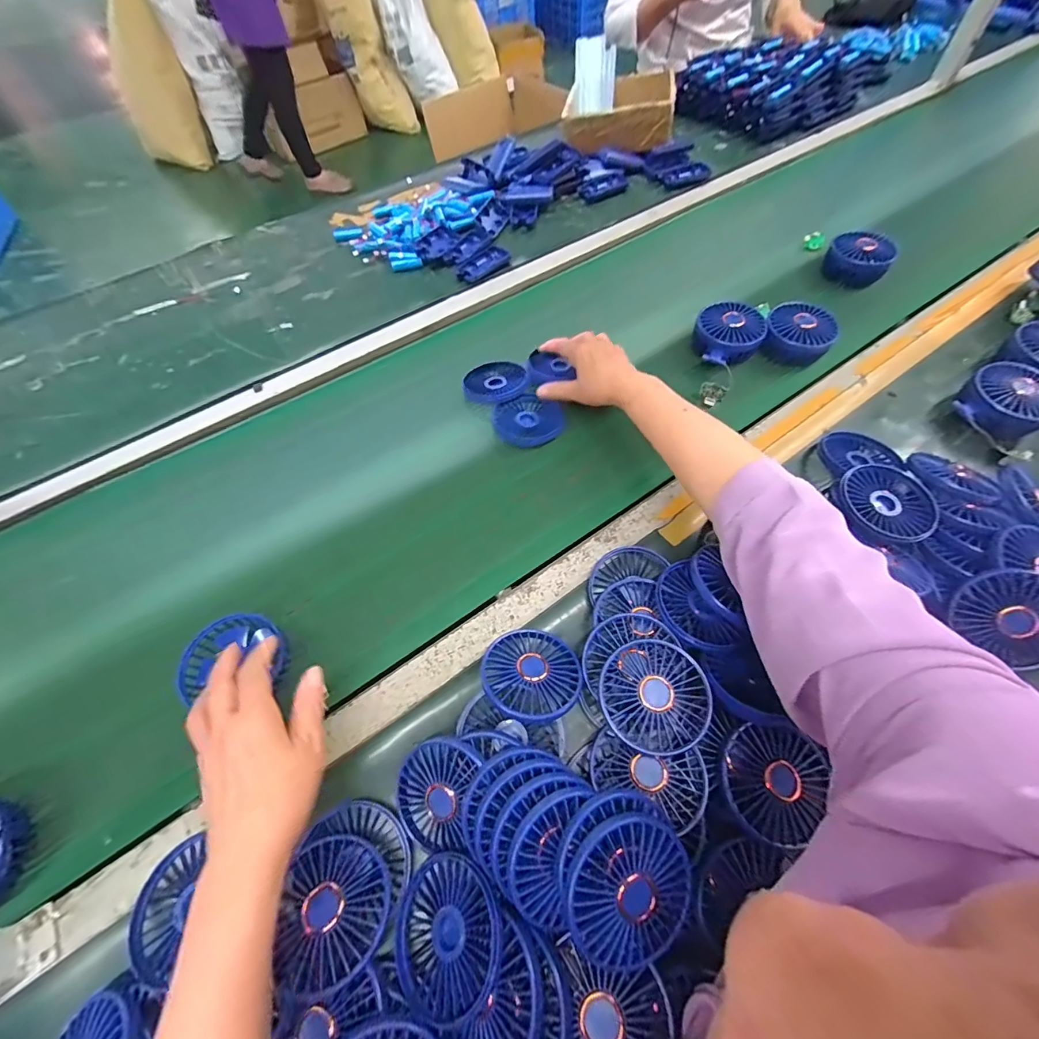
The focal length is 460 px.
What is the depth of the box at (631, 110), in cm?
86.6
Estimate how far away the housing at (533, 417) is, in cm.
58.4
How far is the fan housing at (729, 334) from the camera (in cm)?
61.3
